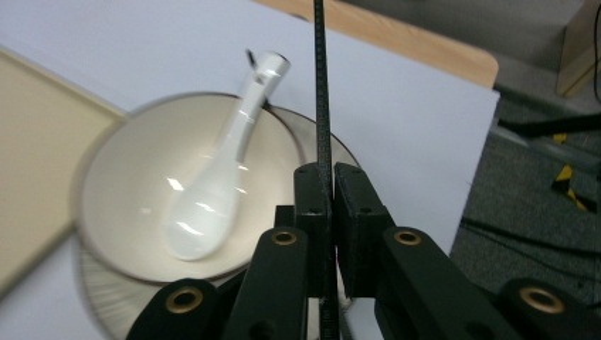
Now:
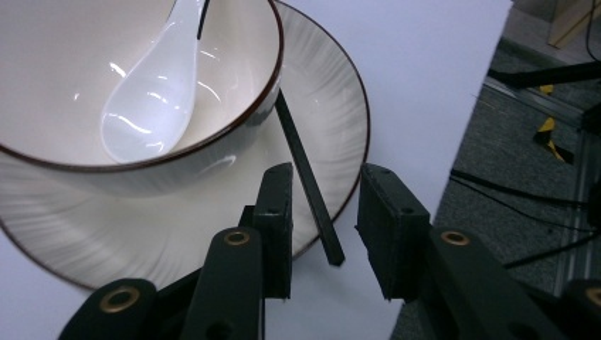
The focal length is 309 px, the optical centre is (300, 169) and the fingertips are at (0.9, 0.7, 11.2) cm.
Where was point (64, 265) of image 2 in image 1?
out of view
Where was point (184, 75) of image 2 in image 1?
[228, 185]
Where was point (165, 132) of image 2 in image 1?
[215, 233]
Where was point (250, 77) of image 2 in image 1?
[278, 183]
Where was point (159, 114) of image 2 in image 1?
[209, 217]
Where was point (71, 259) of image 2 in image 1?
out of view
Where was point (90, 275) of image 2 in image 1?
out of view
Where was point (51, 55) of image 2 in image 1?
[134, 176]
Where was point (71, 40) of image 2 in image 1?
[148, 163]
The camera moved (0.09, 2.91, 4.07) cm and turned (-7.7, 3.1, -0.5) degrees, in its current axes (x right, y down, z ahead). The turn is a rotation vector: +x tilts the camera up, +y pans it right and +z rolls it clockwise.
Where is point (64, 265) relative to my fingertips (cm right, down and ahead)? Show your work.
Match in image 1: out of view, so can't triangulate
Depth ≈ 11.9 cm
Right of the camera = (x − centre x) × depth / focal length = (64 − 300) × 11.9 / 309 = -9.1 cm
Down from the camera = (y − centre y) × depth / focal length = (265 − 169) × 11.9 / 309 = 3.7 cm
From the fingertips = (right, down, depth) − fingertips = (-9.1, 3.7, 11.9) − (0.9, 0.7, 11.2) = (-10.0, 3.0, 0.7) cm
If I closed now, would that point be between the fingertips? no
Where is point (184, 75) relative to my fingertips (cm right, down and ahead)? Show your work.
Match in image 1: (228, 185)
Lens distortion: small
Without the rotation = (228, 185) rotated by (7.7, -3.1, 0.5) degrees = (210, 143)
Parallax in y = 143 − 75 = 68 px
Pixels from centre = 143 − 169 = -26 px
Depth = (focal length × move down − pixels from centre × move ahead) / parallax = (309 × 2.91 − (-26) × 4.07) / 68 = (899.19 − (-105.82)) / 68 = 1005.01 / 68 = 14.8 cm
Right of the camera = (x − centre x) × depth / focal length = (184 − 300) × 14.8 / 309 = -5.6 cm
Down from the camera = (y − centre y) × depth / focal length = (75 − 169) × 14.8 / 309 = -4.5 cm
From the fingertips = (right, down, depth) − fingertips = (-5.6, -4.5, 14.8) − (0.9, 0.7, 11.2) = (-6.5, -5.2, 3.6) cm
If I closed now, would that point be between the fingertips? no
